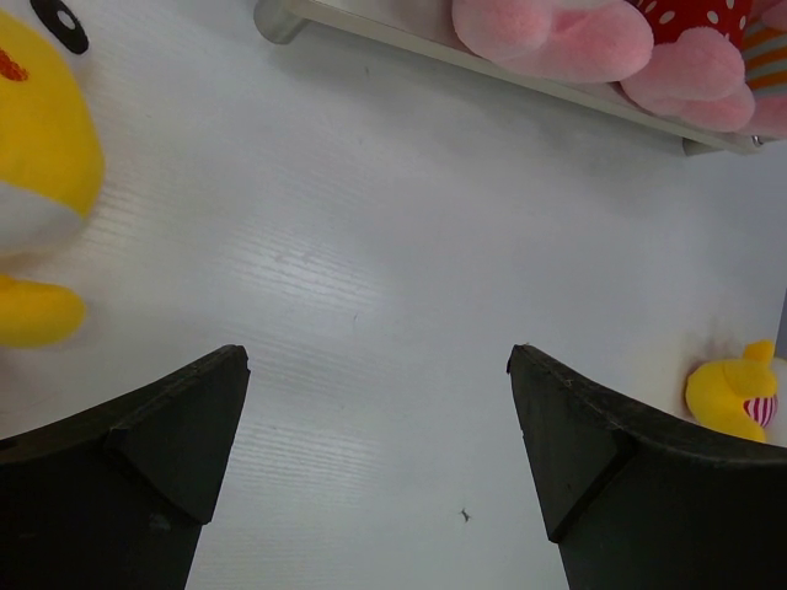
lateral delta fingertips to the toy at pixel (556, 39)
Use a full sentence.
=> The lateral offset of the toy at pixel (556, 39) from the gripper fingertips is 82 mm to the right.
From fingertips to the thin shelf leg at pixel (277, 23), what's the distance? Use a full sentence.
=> The thin shelf leg at pixel (277, 23) lies roughly 198 mm from the fingertips.
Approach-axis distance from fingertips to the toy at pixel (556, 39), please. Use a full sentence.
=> Counting only the direction the gripper points, the toy at pixel (556, 39) is ahead of the jaw tips by 156 mm.
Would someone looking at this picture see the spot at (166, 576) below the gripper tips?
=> Yes.
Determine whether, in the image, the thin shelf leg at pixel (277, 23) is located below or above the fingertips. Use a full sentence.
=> In the image, the thin shelf leg at pixel (277, 23) is above the fingertips.
